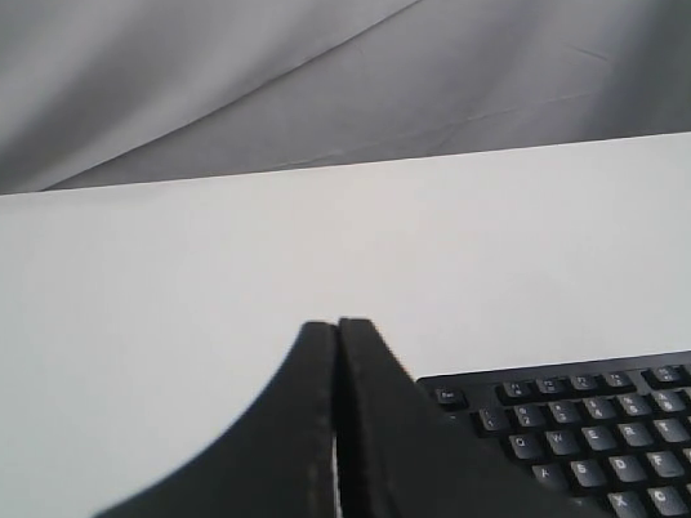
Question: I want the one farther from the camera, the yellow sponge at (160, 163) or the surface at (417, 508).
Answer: No yellow sponge in view, so I can't say.

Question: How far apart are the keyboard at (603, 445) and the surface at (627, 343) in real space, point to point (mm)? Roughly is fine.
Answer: It comes to 112 mm.

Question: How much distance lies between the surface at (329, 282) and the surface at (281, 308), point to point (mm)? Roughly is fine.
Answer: ~44 mm

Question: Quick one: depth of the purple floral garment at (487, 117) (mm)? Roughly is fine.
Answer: I can't answer that: there isn't a purple floral garment in the photo.

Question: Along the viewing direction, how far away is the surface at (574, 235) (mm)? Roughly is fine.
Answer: Maybe 522 mm.

